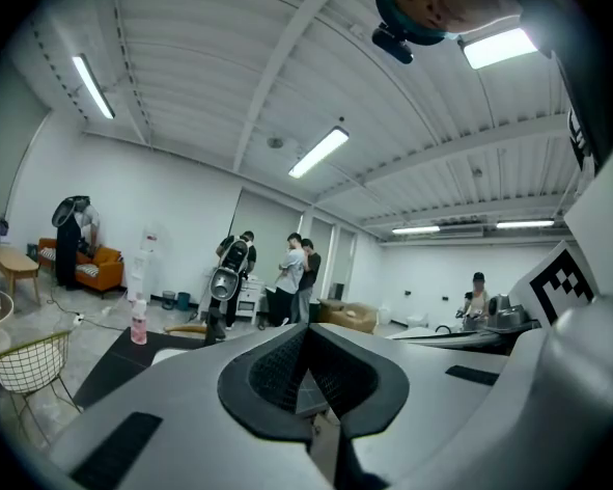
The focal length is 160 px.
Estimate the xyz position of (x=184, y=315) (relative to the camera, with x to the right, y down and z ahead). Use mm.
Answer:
(-1967, 1129, 2002)

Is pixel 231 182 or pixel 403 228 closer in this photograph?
pixel 231 182

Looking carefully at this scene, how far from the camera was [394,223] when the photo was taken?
3520mm

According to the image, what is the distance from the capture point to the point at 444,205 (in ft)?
8.004

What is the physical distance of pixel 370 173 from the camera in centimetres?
225.1

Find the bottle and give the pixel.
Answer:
(137, 323)

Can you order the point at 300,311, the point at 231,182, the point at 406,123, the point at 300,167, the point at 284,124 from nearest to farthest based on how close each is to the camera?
the point at 406,123 → the point at 284,124 → the point at 300,167 → the point at 300,311 → the point at 231,182

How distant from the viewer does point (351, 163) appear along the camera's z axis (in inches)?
87.47

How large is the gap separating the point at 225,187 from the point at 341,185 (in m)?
2.264

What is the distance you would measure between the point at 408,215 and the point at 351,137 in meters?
2.363

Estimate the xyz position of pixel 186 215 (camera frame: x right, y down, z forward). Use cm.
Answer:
(-217.4, -54.5, 239.3)

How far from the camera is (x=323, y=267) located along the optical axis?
156.14 inches

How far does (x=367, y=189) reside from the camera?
2.443 metres

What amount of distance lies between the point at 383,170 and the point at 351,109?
3.371 ft

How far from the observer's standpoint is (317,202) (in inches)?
135.69

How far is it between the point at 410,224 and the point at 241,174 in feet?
12.956

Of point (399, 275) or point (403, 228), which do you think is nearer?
point (403, 228)

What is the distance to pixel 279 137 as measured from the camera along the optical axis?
156.5 centimetres
